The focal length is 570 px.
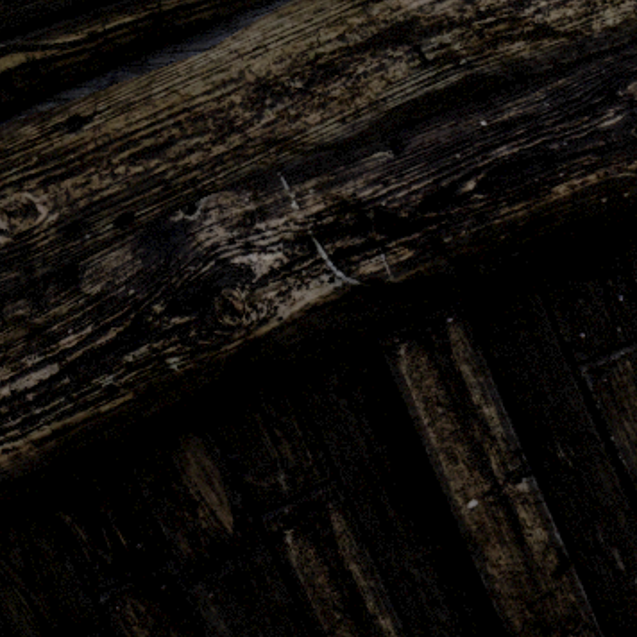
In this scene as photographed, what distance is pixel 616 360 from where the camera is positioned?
1.58 metres

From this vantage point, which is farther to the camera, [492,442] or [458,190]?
[492,442]

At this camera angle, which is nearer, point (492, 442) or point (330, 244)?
point (330, 244)

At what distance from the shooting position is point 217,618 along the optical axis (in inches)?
61.4

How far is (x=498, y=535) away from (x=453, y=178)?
3.04ft

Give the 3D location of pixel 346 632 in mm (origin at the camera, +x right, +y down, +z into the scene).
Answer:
(77, 836, 1653)

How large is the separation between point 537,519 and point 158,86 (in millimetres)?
1440

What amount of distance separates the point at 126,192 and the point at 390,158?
2.10 ft

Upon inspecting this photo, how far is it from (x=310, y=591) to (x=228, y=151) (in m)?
1.17

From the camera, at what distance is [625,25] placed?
1371 millimetres

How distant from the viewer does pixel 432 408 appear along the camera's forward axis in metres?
1.47

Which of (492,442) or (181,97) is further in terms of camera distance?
(492,442)

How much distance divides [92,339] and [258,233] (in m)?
0.44

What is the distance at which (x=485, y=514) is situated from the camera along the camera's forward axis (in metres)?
1.53

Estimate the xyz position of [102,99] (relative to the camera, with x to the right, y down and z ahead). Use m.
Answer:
(-0.51, -0.52, 1.31)

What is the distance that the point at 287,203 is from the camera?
132cm

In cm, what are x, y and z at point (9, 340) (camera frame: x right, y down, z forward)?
(-71, 4, 135)

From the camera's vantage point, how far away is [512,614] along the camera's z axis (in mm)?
1589

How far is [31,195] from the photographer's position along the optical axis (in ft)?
4.44

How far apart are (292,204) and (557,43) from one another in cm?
79

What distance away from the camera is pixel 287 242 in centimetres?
129
